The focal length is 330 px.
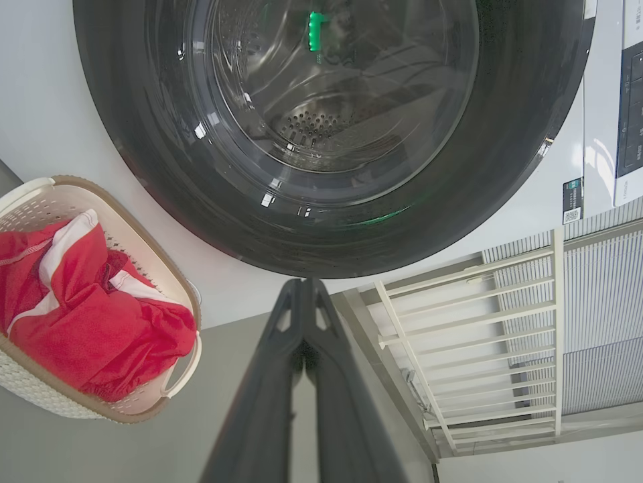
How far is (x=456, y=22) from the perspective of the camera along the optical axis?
33.7 cm

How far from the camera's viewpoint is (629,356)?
2.039 meters

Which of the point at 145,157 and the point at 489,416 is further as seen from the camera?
the point at 489,416

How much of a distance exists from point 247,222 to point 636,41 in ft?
1.562

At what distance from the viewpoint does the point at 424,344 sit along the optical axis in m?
2.053

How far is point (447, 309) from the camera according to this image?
1.900m

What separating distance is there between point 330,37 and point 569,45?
0.238m

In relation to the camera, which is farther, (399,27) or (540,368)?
(540,368)

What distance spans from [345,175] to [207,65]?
220 mm

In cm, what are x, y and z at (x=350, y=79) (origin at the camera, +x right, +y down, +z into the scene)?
(3.7, -19.6, 40.5)

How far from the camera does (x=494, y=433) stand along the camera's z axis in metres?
2.462

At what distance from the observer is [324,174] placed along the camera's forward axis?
461 millimetres

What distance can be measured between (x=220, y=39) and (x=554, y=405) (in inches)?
115.20

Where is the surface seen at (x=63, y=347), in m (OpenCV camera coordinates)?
(-0.311, 0.129, 0.364)

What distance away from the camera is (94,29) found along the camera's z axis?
0.310 m

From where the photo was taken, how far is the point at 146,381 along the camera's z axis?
45.2 centimetres

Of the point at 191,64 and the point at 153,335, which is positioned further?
the point at 153,335

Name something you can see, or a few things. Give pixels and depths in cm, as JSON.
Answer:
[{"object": "red clothes", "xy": [88, 328], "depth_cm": 38.5}, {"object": "white railing", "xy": [477, 335], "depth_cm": 198.4}]
